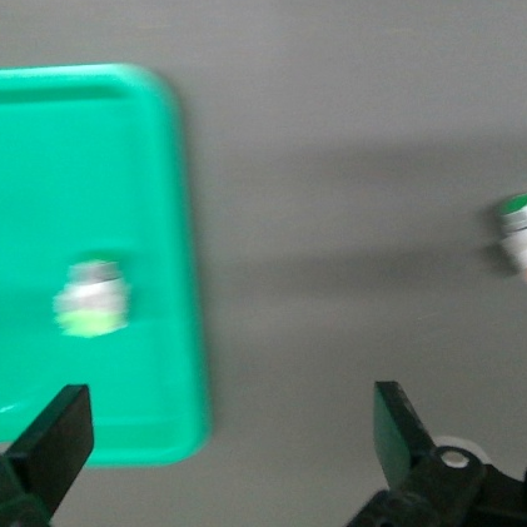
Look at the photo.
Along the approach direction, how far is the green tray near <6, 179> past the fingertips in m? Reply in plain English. About 0.215 meters along the axis.
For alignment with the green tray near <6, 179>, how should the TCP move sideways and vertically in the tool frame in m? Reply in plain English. Just 0.189 meters to the left and 0.084 meters up.
